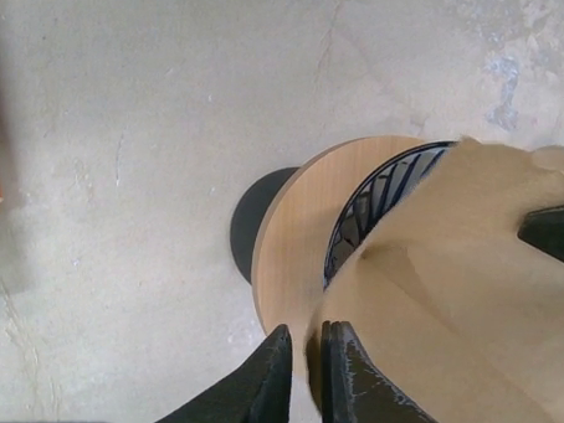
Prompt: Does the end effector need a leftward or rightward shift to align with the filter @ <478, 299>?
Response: That's right.

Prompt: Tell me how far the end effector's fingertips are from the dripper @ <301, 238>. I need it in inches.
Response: About 2.9 in.

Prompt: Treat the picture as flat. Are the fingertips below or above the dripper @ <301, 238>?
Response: In the picture, the fingertips are below the dripper @ <301, 238>.

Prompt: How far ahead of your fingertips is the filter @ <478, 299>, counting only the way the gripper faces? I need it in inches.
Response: It's 0.9 in.

